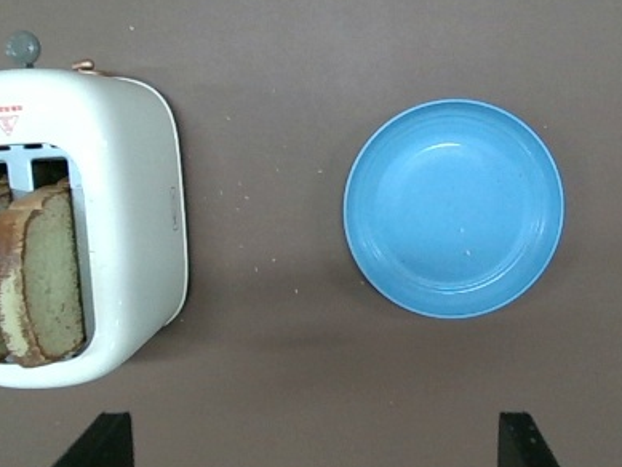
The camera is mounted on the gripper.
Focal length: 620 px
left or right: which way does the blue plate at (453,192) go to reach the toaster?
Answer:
left
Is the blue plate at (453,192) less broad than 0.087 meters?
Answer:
nope
